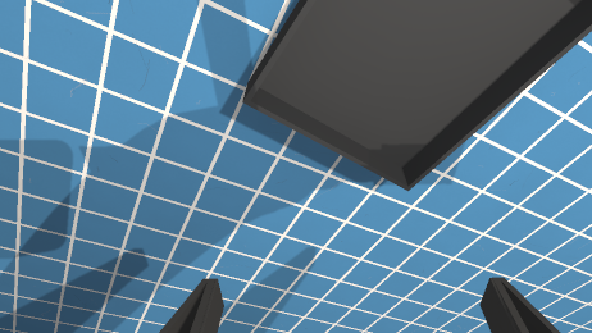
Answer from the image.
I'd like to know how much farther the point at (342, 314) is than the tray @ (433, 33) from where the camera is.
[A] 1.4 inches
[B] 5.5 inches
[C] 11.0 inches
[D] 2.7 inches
[B] 5.5 inches

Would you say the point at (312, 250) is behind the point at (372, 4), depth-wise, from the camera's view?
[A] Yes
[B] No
[A] Yes

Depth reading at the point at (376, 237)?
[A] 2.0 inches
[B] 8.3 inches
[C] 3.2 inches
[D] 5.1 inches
[B] 8.3 inches

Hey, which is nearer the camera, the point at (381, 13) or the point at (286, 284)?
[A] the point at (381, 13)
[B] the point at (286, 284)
[A] the point at (381, 13)

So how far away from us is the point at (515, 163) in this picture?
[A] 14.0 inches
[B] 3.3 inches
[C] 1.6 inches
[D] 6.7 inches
[D] 6.7 inches

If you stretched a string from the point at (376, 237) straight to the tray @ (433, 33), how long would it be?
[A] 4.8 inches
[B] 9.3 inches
[A] 4.8 inches

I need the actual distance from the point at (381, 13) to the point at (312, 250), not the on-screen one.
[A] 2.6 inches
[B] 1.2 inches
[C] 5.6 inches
[C] 5.6 inches

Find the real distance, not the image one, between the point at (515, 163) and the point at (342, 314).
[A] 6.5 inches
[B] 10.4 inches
[A] 6.5 inches

